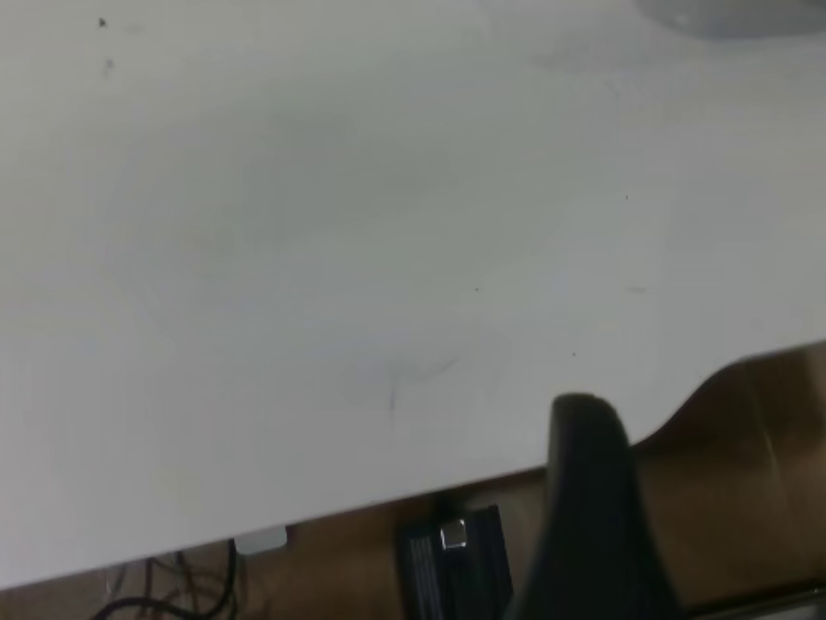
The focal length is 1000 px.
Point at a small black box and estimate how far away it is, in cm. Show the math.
Location: (451, 561)
Endpoints: (400, 579), (507, 560)
Span in pixels = sqrt((507 - 400)^2 + (579 - 560)^2) = 109 px
Real span: about 11.8 cm
Depth = focal length * real span / span in pixels = 1000 * 11.8 / 109 = 108.3 cm
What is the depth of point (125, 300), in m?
0.419
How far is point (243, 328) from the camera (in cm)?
41.6
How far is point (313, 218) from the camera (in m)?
0.428
